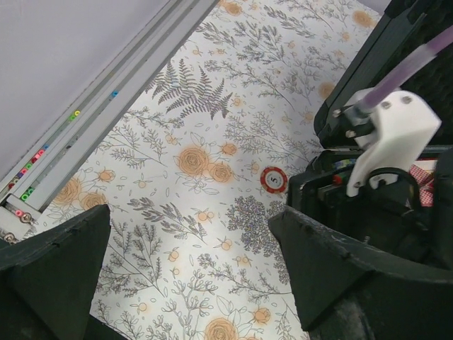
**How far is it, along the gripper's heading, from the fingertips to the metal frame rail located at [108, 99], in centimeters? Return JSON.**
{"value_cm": 29.7}

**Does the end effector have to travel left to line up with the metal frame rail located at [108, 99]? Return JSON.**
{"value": true}

